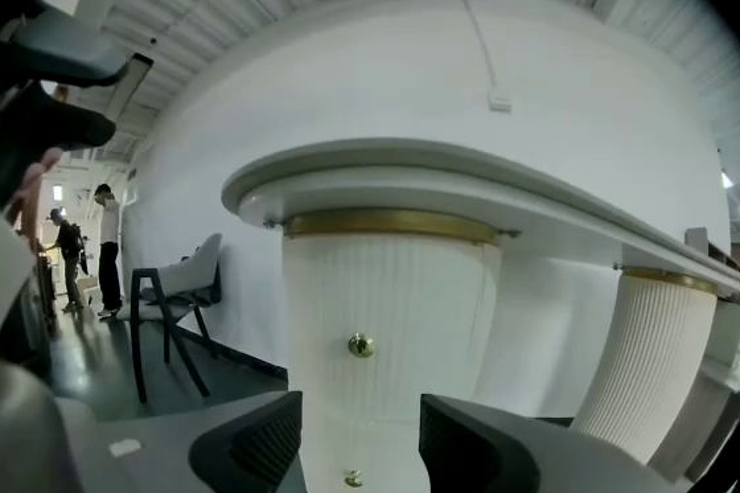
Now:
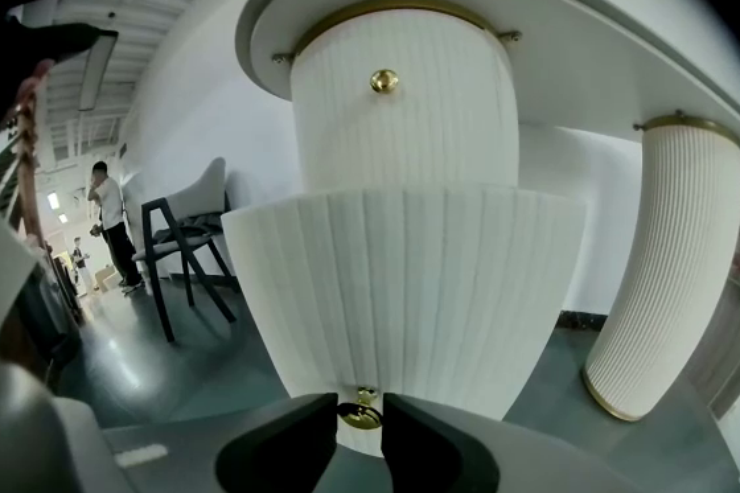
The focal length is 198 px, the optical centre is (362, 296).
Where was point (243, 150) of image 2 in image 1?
[241, 228]
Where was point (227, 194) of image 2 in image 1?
[219, 266]
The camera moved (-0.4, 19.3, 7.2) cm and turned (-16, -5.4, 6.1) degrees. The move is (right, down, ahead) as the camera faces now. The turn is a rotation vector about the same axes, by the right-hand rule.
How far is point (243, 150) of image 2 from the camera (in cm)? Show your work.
Same point in image 1: (241, 228)
Lens distortion: too large to triangulate
Depth ≈ 76.6 cm
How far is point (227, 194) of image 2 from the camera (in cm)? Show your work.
Same point in image 1: (219, 266)
Lens distortion: too large to triangulate
Depth ≈ 92.8 cm
